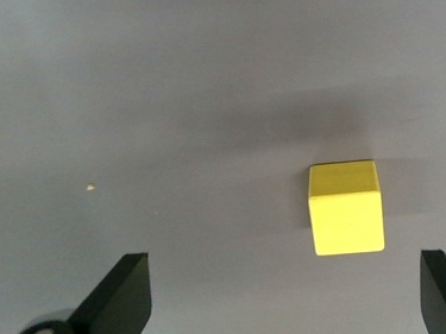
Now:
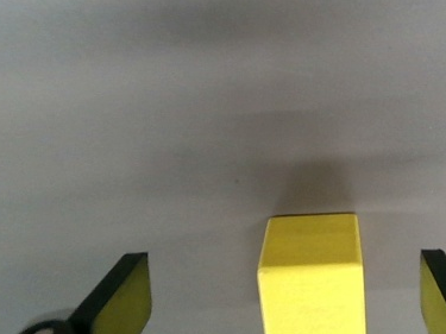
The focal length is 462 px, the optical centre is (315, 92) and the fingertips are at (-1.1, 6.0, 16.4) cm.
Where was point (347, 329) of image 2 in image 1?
[371, 237]
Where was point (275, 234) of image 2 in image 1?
[316, 176]
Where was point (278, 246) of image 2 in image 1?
[320, 183]
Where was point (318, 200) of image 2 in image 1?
[345, 151]
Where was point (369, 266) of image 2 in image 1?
[385, 192]
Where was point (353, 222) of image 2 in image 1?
[372, 166]
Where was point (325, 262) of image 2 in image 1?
[354, 191]
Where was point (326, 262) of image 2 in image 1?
[355, 191]
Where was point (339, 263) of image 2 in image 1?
[364, 191]
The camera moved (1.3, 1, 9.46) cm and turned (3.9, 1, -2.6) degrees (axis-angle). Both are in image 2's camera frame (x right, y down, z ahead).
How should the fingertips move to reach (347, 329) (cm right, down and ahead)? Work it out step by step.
Match in image 1: (371, 237)
Lens distortion: small
Without the rotation = (371, 237) rotated by (-3.9, -1, 2.6) degrees = (357, 274)
Disparity in y = 274 - 329 = -55 px
Pixels from centre = 274 - 92 = 182 px
Depth = (focal length * move down - pixels from centre * move ahead) / disparity = (462 * 1 - 182 * 9.46) / (-55) = (462 - 1721.72) / (-55) = -1259.72 / (-55) = 22.9 cm
Right of the camera: about 1.6 cm
Down from the camera: about 11.9 cm
From the fingertips = (right, down, depth) - fingertips = (1.6, 11.9, 22.9) - (-1.1, 6.0, 16.4) = (2.7, 5.9, 6.5) cm
Between the fingers? no
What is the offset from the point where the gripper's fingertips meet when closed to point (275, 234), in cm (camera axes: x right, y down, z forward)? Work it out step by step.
Match in image 1: (316, 176)
Lens distortion: small
Without the rotation = (316, 176) rotated by (-3.9, -1, 2.6) degrees = (303, 209)
Disparity in x = 303 - 275 = 28 px
Pixels from centre = 303 - 315 = -12 px
Depth = (focal length * move right - pixels from centre * move ahead) / disparity = (462 * 1.3 - (-12) * 9.46) / 28 = (600.6 - (-113.52)) / 28 = 714.12 / 28 = 25.5 cm
Right of the camera = (x - centre x) * depth / focal length = (275 - 315) * 25.5 / 462 = -2.2 cm
Down from the camera = (y - centre y) * depth / focal length = (234 - 92) * 25.5 / 462 = 7.8 cm
From the fingertips = (right, down, depth) - fingertips = (-2.2, 7.8, 25.5) - (-1.1, 6.0, 16.4) = (-1.1, 1.8, 9.1) cm
Between the fingers? no
